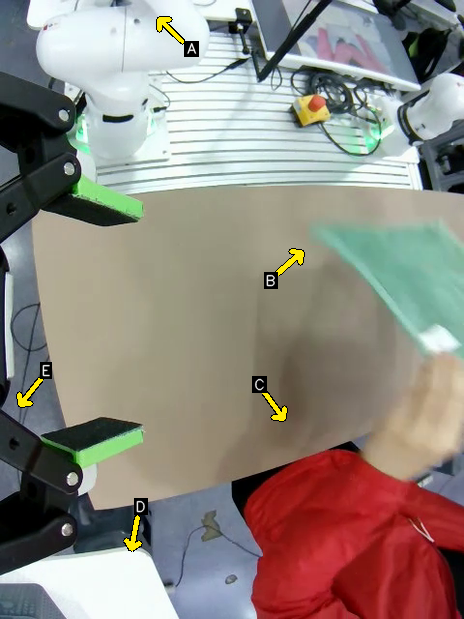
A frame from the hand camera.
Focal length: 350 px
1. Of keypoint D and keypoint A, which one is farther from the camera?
keypoint D
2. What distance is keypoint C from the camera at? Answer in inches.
28.1
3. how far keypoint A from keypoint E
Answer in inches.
60.4
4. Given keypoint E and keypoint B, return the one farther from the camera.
keypoint E
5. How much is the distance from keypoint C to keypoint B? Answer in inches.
13.8
